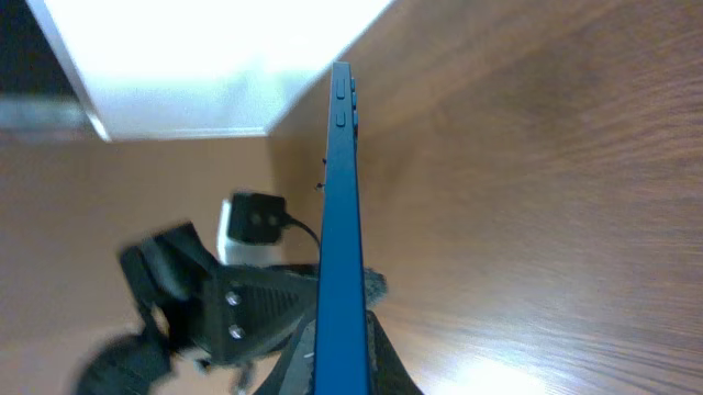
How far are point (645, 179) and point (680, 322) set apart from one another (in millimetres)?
92

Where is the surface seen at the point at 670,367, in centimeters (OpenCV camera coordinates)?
(21.1, 11.1, 23.2)

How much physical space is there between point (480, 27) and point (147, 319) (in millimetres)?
390

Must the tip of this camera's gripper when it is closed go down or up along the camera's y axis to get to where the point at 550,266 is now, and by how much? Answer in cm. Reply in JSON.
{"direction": "down", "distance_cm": 2.3}

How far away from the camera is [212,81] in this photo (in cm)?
60.1

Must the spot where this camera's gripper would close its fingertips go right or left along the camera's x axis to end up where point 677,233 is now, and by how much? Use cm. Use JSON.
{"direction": "right", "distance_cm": 20.5}

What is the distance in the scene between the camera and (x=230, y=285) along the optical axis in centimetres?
23.1

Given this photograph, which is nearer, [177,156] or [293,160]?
[293,160]

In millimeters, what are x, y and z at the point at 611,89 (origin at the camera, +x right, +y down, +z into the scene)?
(179, -73, 241)

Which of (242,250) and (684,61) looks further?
(242,250)

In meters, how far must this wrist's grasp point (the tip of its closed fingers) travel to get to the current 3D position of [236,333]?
0.153

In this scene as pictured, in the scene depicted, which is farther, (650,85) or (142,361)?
(142,361)

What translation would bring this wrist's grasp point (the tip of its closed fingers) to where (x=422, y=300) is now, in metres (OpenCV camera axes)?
(0.094, 0.096, 0.357)

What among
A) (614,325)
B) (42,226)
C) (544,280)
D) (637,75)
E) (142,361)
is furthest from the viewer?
(42,226)

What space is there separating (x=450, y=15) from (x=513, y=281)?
266mm

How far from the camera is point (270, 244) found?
1.013ft

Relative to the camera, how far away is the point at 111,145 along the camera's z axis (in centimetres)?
80.8

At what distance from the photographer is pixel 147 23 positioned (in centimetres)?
41.5

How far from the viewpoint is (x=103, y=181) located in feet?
2.610

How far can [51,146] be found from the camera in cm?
76.8

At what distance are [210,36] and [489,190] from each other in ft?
1.296

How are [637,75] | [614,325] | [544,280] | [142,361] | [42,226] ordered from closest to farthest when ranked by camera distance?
[637,75], [614,325], [142,361], [544,280], [42,226]

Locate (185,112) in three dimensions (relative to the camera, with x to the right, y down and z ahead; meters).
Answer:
(-0.331, -0.171, 0.719)

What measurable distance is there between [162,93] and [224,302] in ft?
1.708

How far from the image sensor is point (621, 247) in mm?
248

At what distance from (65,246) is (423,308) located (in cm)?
76.5

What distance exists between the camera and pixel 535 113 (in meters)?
0.291
